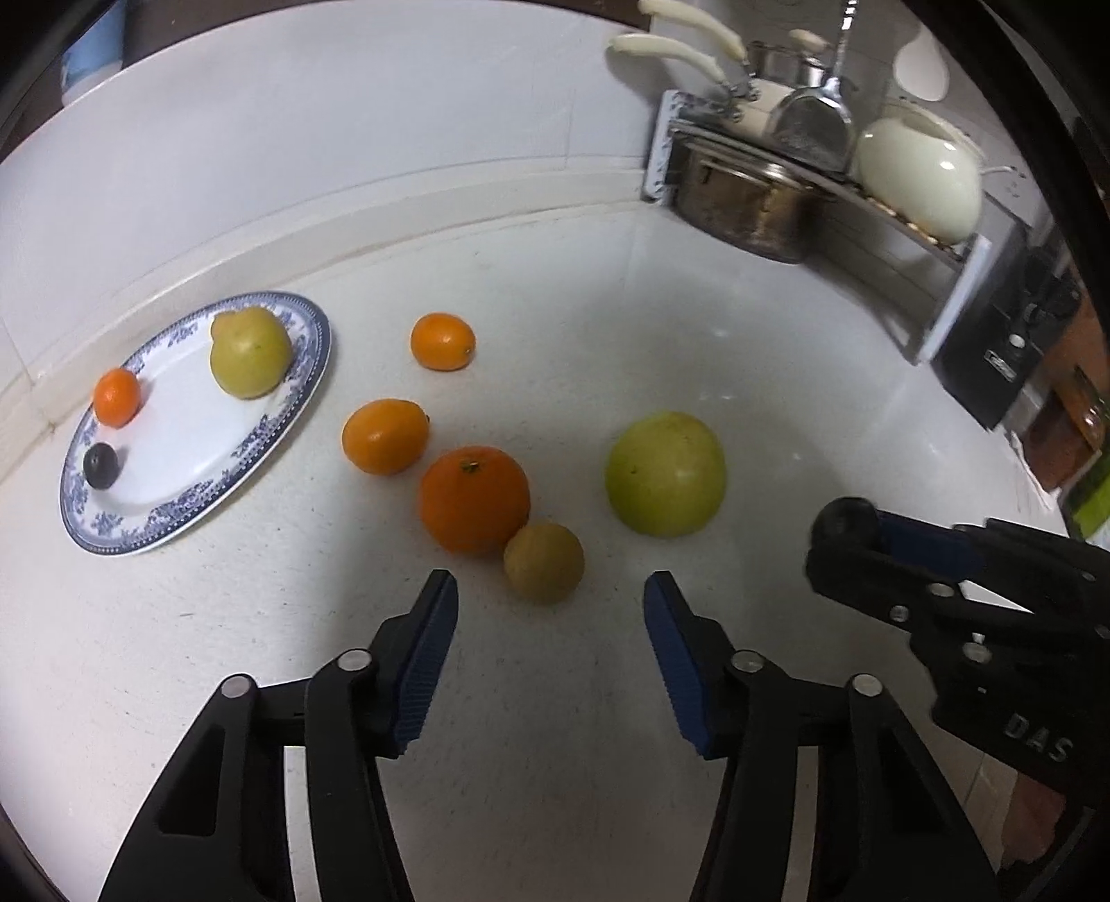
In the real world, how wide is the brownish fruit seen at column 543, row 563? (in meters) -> Around 0.027 meters across.
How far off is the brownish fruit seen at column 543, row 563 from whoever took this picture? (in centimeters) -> About 13.4 centimeters.
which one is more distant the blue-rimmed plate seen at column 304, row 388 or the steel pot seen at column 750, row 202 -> The steel pot sits farther back.
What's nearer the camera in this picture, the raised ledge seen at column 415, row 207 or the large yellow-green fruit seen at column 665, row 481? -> Should be the large yellow-green fruit.
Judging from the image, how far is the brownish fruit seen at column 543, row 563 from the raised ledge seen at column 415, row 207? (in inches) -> Estimated: 13.6 inches.
